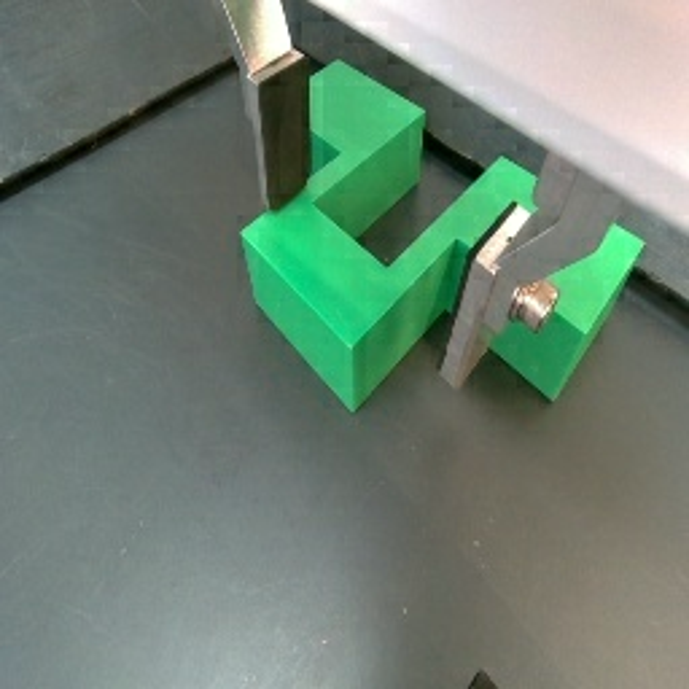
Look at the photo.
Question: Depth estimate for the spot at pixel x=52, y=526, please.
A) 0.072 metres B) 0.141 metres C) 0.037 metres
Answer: B

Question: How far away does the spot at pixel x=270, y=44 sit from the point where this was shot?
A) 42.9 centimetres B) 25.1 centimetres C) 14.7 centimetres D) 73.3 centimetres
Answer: C

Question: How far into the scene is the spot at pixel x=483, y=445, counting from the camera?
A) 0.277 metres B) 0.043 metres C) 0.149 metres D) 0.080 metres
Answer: C

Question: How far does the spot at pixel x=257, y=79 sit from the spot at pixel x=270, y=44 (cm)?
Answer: 1.2 centimetres

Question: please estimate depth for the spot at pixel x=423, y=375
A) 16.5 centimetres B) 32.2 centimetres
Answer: A

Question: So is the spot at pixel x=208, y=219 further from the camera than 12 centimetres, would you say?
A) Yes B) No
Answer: A

